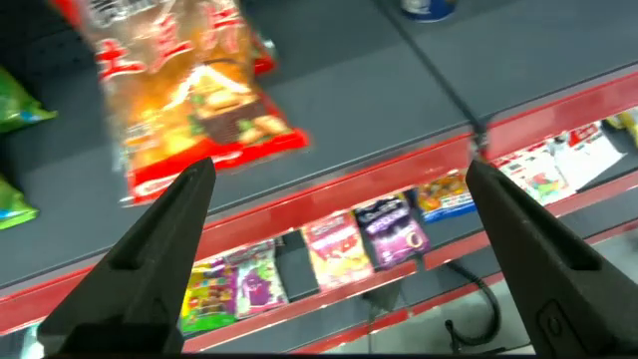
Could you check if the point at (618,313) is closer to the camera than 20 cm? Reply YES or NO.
YES
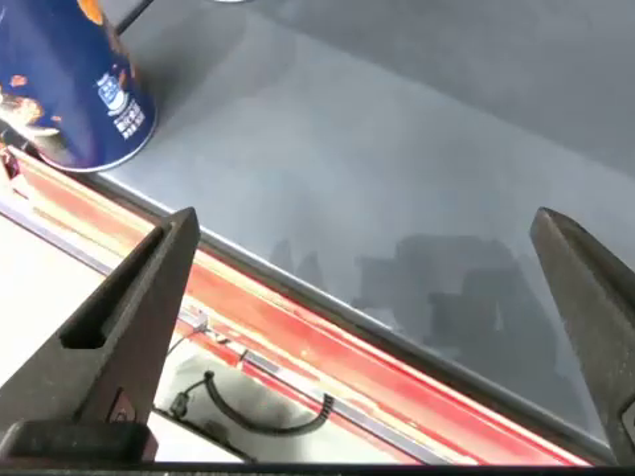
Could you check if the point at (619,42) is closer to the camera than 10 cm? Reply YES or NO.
NO
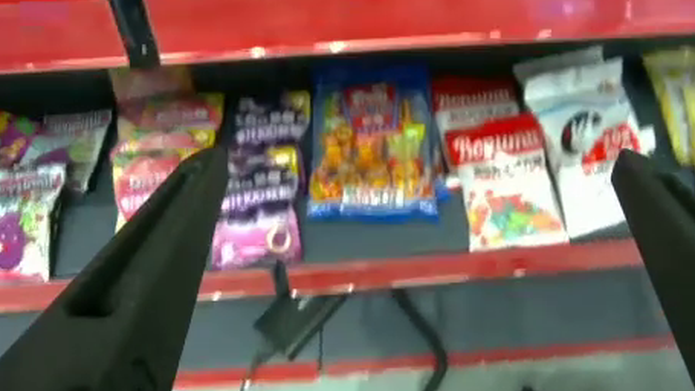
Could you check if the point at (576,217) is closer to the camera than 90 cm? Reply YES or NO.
YES
